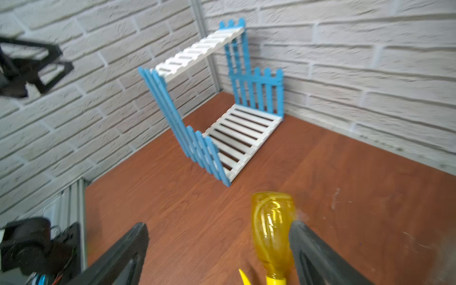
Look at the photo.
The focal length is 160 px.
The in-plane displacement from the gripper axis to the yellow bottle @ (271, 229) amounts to 0.09 m to the right and 0.17 m down.
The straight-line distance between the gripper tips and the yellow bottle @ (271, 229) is 0.23 m.
